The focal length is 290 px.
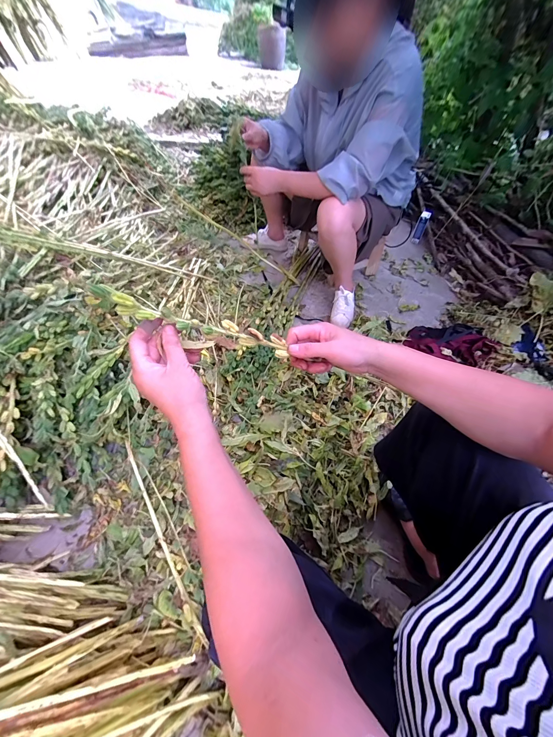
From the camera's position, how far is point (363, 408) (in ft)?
2.73

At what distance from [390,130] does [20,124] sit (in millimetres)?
1474

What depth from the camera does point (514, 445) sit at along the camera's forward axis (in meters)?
0.33

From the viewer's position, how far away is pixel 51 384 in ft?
2.21

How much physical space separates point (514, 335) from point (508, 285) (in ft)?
0.78

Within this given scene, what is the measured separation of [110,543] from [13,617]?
0.691 ft

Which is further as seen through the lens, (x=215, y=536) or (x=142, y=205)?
(x=142, y=205)

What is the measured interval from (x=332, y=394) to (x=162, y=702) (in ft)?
2.23

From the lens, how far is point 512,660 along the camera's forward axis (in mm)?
173

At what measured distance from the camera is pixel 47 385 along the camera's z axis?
665mm

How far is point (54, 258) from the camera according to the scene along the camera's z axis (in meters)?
0.80

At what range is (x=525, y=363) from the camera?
2.668 ft

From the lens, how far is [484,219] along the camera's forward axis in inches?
46.31

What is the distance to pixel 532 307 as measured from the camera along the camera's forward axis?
88.2 cm

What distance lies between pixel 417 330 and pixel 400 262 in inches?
16.09

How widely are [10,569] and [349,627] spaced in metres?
0.63

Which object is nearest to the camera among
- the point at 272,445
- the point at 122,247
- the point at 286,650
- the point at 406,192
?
the point at 286,650

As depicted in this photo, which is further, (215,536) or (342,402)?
(342,402)

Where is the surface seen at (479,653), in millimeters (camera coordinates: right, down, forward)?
(129, 182, 185)

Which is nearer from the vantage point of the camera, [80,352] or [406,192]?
[80,352]

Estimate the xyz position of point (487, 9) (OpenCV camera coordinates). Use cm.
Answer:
(84.0, -142.7, 115.2)

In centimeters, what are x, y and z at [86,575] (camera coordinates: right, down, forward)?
(-39.3, 42.9, 60.0)

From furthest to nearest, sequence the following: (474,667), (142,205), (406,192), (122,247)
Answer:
(142,205) → (122,247) → (406,192) → (474,667)
